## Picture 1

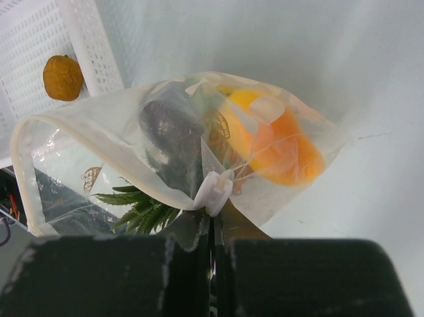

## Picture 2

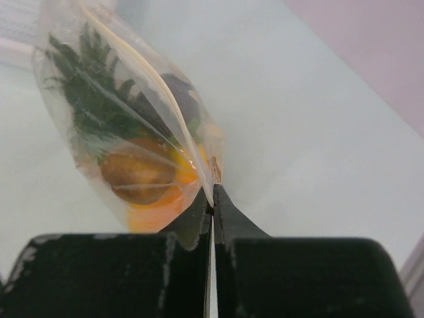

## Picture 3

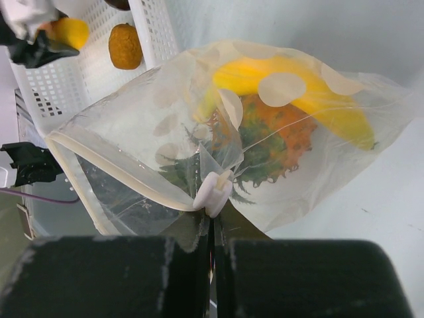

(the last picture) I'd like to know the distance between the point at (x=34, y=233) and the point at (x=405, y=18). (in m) approx 1.22 m
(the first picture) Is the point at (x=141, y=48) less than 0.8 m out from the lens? yep
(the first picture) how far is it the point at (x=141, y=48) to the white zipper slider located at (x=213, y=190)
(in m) Roughly 0.33 m.
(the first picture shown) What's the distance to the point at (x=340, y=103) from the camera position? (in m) I'd estimate 0.31 m.
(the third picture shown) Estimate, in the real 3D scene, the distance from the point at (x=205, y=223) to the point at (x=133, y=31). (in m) The distance is about 0.39 m.
